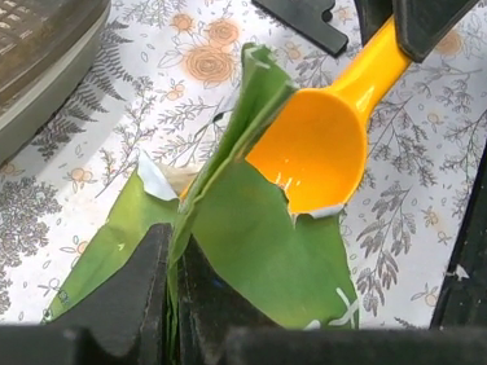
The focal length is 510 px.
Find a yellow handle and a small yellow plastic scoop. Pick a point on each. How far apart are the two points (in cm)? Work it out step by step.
Yellow handle: pixel (382, 62), depth ≈ 24.1 cm
Small yellow plastic scoop: pixel (310, 153), depth ≈ 24.7 cm
Offset across the image ≈ 5.5 cm
Depth offset = 24.7 − 24.1 = 0.6 cm
Distance = √(offset across the image² + depth offset²) = √(5.5² + 0.6²) = 5.5 cm
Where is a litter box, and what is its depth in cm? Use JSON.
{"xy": [13, 57], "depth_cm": 34.2}
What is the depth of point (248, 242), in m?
0.173
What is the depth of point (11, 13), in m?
0.360
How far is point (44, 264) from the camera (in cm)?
35.2
